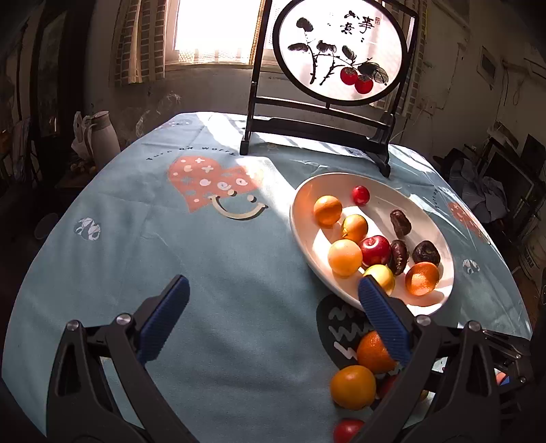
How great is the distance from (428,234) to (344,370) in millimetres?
268

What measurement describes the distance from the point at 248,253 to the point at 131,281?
0.134 metres

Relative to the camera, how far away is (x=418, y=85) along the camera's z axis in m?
0.712

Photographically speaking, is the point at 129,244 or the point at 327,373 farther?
the point at 129,244

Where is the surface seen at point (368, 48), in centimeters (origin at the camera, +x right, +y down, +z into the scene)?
(21.0, -36.9, 31.3)

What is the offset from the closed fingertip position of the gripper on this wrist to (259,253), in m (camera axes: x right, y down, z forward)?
(-0.015, 0.007, 0.102)

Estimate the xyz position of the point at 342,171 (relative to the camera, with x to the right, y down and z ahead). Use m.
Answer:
(0.144, -0.093, 0.411)

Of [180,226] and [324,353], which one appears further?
[180,226]

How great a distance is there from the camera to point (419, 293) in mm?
191

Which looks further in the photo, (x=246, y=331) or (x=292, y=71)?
(x=292, y=71)

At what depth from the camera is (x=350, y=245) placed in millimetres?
207

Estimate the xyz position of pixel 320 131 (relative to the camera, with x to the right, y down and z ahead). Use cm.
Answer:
(11.3, -20.5, 46.6)

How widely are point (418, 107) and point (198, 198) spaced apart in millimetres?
1327

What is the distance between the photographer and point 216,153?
15.12 inches

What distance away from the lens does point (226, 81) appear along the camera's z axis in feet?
2.902

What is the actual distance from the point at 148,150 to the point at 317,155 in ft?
1.195

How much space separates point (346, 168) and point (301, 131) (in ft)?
0.459

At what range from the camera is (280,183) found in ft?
1.129

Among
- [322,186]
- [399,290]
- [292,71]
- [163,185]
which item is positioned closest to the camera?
[399,290]

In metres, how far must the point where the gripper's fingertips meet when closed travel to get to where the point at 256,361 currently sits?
0.090

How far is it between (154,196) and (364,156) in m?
0.521

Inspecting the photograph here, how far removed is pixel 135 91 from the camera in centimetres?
84.1

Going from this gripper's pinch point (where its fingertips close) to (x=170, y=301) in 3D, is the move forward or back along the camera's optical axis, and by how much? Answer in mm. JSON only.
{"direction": "back", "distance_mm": 44}

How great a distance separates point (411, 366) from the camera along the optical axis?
0.041 m

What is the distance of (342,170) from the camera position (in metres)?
0.411

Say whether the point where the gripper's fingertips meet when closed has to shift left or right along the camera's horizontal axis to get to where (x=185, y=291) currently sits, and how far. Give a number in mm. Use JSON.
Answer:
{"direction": "left", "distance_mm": 49}

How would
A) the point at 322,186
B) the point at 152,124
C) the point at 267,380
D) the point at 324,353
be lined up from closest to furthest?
the point at 267,380 → the point at 324,353 → the point at 322,186 → the point at 152,124
